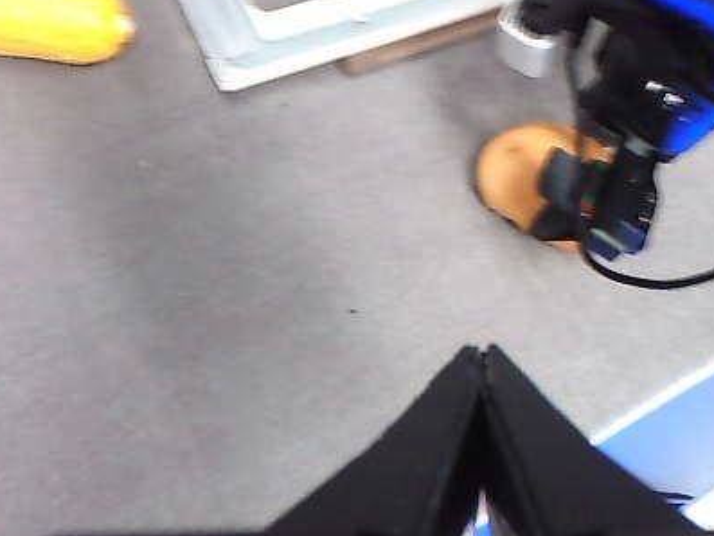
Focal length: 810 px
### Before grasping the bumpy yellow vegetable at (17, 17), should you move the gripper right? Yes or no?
no

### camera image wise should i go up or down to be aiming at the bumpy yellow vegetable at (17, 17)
up

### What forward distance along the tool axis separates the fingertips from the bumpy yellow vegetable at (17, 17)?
34.1 centimeters

